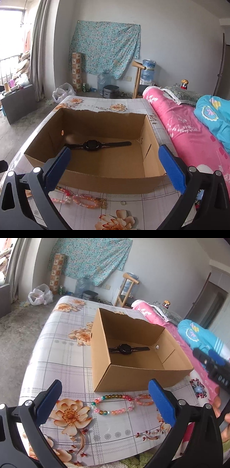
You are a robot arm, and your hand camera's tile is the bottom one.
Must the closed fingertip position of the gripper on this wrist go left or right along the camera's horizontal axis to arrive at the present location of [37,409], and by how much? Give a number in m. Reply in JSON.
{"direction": "left", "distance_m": 0.043}

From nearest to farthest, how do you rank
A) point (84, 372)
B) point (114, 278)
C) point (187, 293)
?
point (84, 372) < point (114, 278) < point (187, 293)

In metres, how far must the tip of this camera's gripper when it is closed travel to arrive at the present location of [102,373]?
0.07

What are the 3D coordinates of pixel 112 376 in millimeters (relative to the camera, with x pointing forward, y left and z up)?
(199, 5, -43)

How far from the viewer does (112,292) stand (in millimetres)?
1965

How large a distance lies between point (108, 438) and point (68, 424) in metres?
0.09

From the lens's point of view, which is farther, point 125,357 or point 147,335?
point 147,335

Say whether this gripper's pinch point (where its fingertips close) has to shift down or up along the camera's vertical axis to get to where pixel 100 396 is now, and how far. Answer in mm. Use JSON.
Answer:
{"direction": "down", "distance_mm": 72}

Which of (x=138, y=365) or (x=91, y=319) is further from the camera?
(x=91, y=319)

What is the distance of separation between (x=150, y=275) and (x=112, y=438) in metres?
2.52

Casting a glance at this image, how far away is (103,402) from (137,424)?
0.10 meters

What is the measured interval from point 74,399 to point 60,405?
0.04m

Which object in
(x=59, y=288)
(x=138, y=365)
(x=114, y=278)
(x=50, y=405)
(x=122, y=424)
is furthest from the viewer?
(x=114, y=278)

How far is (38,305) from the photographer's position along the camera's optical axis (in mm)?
1171

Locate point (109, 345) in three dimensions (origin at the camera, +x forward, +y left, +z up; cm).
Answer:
(38.7, 1.9, 2.8)

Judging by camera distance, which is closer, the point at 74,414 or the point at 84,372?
the point at 74,414

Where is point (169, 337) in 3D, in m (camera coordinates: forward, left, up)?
(0.408, -0.227, 0.065)

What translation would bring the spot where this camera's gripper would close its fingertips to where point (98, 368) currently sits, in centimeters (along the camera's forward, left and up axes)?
(10.3, 2.5, -0.1)

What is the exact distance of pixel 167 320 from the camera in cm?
82.1

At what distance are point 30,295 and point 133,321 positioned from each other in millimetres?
1570

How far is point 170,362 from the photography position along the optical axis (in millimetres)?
392

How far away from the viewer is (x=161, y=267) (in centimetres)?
162.1

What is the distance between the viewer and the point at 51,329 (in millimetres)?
327

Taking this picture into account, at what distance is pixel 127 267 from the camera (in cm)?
160.1

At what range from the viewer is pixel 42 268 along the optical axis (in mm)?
1043

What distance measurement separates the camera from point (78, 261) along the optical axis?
4.389ft

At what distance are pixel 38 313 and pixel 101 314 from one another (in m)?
1.23
